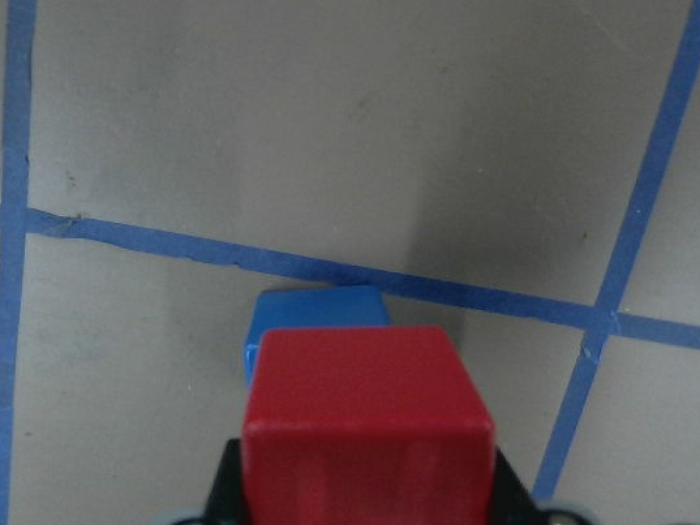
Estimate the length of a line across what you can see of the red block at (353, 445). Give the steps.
Actual span: about 5.0 cm
Edges: (243, 445), (493, 445)
Span in the image = 493 - 243 = 250 px
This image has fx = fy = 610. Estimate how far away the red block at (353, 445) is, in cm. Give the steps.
Distance from the camera = focal length * actual span / span in the image = 610 * 5.0 / 250 = 12.2 cm
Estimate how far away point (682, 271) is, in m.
0.240
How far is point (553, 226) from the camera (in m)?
0.235
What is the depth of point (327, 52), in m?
0.217
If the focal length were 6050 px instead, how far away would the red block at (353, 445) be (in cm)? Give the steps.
Distance from the camera = focal length * actual span / span in the image = 6050 * 5.0 / 250 = 121.0 cm
